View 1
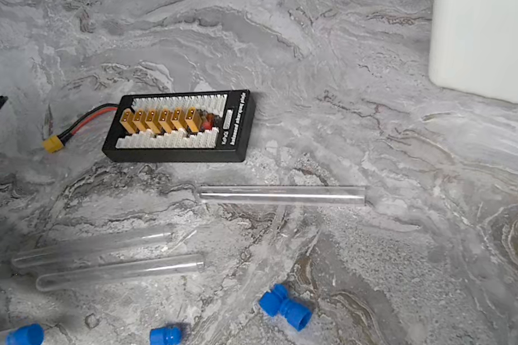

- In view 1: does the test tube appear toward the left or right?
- Left
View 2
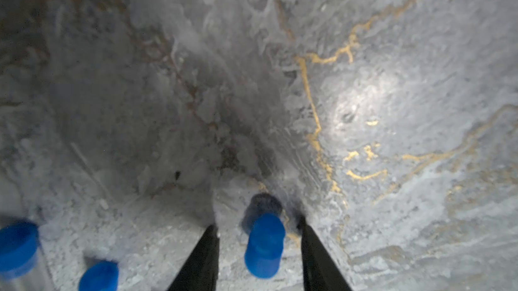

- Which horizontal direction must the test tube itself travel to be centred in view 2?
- Right
